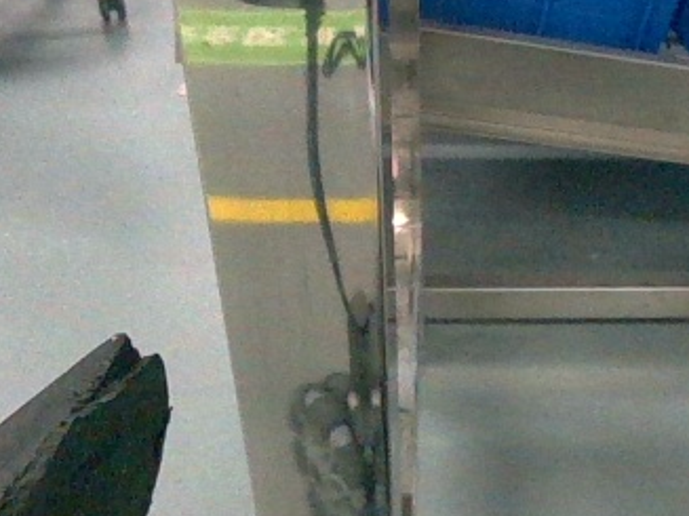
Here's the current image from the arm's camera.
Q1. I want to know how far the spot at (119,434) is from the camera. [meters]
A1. 0.092 m.

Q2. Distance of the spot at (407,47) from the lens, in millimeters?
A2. 671 mm.

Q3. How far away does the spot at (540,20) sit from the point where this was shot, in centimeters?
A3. 81.3 cm.

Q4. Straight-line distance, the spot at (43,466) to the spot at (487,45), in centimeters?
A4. 74.8 cm.

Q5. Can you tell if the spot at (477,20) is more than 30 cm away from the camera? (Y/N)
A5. Y.

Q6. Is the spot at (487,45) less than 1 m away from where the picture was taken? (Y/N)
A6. Y.

